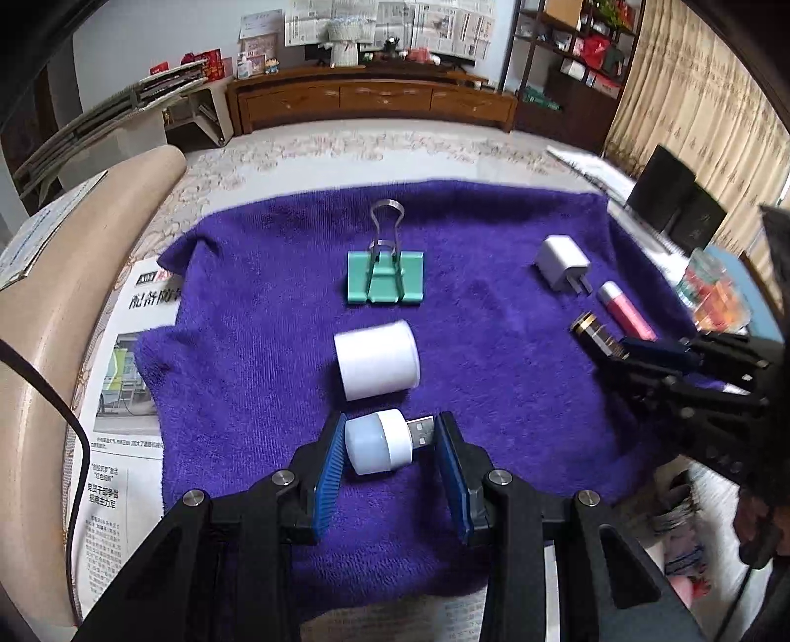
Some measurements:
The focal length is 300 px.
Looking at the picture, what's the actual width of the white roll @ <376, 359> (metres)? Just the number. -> 0.03
